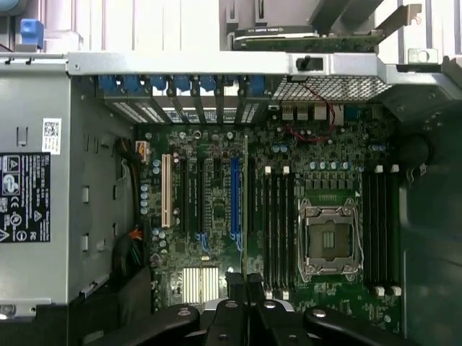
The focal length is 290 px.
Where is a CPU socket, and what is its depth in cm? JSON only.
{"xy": [329, 245], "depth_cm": 35.0}
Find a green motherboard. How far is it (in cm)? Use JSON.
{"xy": [221, 160], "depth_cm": 35.3}
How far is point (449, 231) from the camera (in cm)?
28.1
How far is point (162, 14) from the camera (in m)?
0.374
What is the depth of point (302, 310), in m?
0.348
